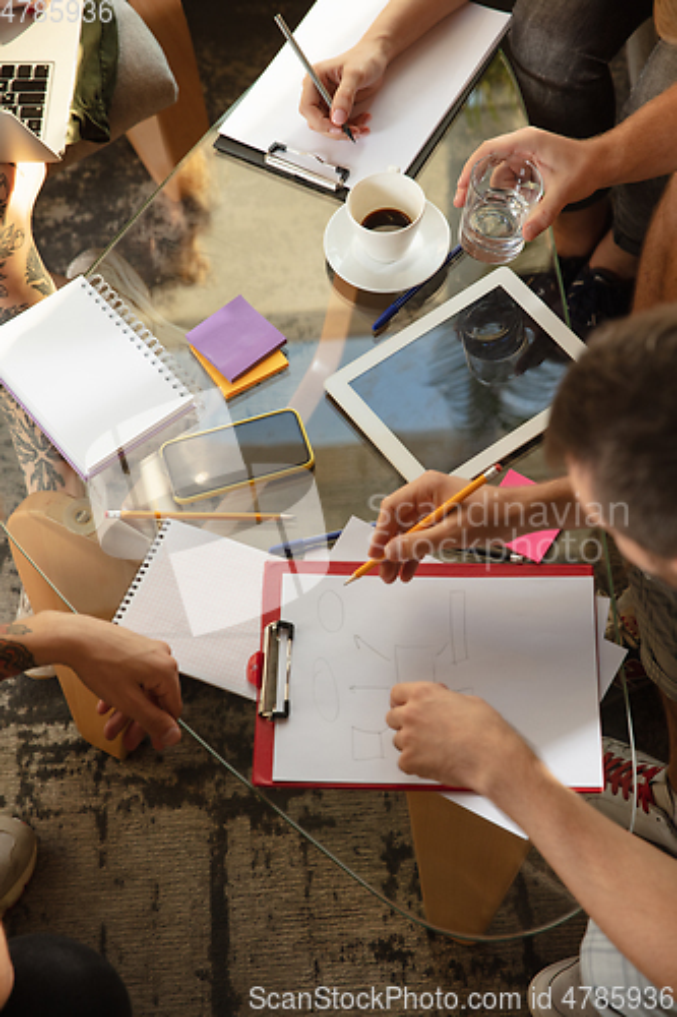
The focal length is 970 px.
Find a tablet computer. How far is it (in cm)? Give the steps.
Position in the image: (460, 381)
Edge pixels: (364, 432), (564, 324)
Size in the image = sqrt((564 - 364)**2 + (432 - 324)**2) = 227 px
Real size ~ 23.1 cm
Depth = focal length * real size / size in the image = 970 * 23.1 / 227 = 98.7 cm
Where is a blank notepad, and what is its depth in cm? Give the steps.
Position in the image: (200, 603)
Edge pixels: (163, 523), (249, 698)
Size in the image = sqrt((249 - 163)**2 + (698 - 523)**2) = 195 px
Real size ~ 18.7 cm
Depth = focal length * real size / size in the image = 970 * 18.7 / 195 = 93.0 cm
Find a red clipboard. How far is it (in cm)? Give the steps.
Position in the image: (346, 570)
Edge pixels: (257, 725), (590, 566)
Size in the image = sqrt((590 - 257)**2 + (725 - 566)**2) = 369 px
Real size ~ 33.3 cm
Depth = focal length * real size / size in the image = 970 * 33.3 / 369 = 87.5 cm
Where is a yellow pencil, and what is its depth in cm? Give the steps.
Position in the image: (194, 515)
Edge pixels: (106, 513), (293, 517)
Size in the image = sqrt((293 - 106)**2 + (517 - 513)**2) = 187 px
Real size ~ 18.6 cm
Depth = focal length * real size / size in the image = 970 * 18.6 / 187 = 96.5 cm
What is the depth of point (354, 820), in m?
0.89
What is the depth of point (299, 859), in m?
1.25
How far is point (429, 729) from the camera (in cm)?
84.1
